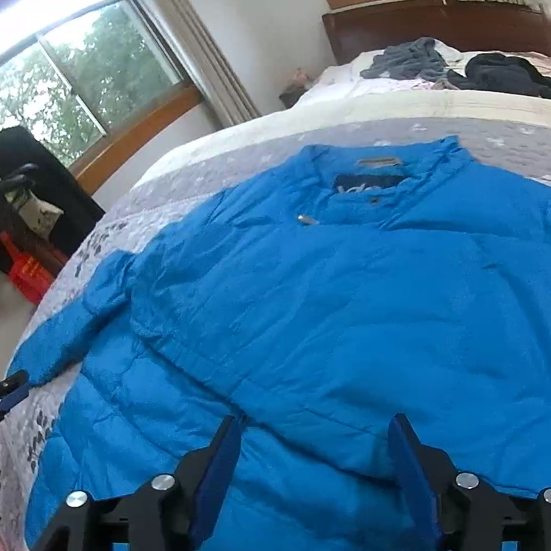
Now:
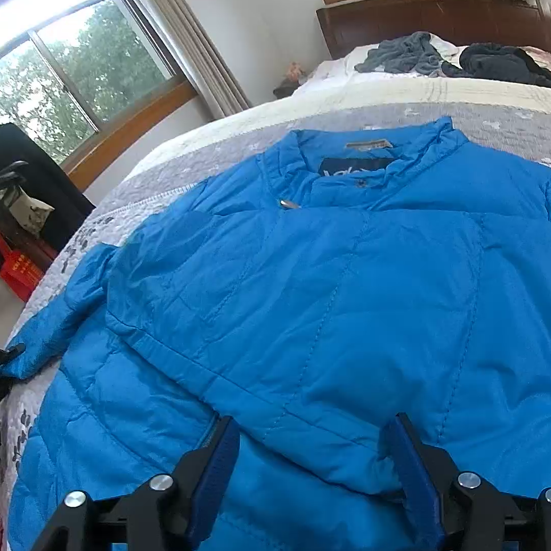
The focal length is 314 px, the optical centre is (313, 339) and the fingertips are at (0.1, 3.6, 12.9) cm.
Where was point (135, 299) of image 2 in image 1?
[159, 306]
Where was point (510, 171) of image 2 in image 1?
[512, 190]
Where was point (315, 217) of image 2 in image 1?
[331, 235]
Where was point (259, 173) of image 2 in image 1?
[276, 187]
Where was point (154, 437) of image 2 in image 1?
[185, 435]
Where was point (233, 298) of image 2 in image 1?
[255, 308]
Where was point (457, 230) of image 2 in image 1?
[459, 250]
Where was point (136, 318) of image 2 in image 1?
[161, 325]
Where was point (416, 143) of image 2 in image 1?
[425, 162]
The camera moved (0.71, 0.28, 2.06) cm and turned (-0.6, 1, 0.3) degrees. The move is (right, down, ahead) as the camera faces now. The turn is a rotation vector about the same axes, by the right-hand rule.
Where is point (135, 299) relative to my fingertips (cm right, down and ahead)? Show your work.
In image 1: (159, 306)
Lens distortion: too large to triangulate
Depth by eye: about 22.3 cm
Right of the camera: about -14.5 cm
Down from the camera: about -3.2 cm
From the fingertips = (right, down, depth) - fingertips = (-14.5, -3.2, 22.3) - (0.1, 3.6, 12.9) = (-14.6, -6.8, 9.4) cm
Is that point where the fingertips would close? no
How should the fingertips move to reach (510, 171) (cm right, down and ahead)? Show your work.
In image 1: (512, 190)
Lens distortion: too large to triangulate
Depth by eye: about 15.5 cm
Right of the camera: about 13.1 cm
Down from the camera: about -11.1 cm
From the fingertips = (right, down, depth) - fingertips = (13.1, -11.1, 15.5) - (0.1, 3.6, 12.9) = (13.0, -14.7, 2.6) cm
Is that point where the fingertips would close? no
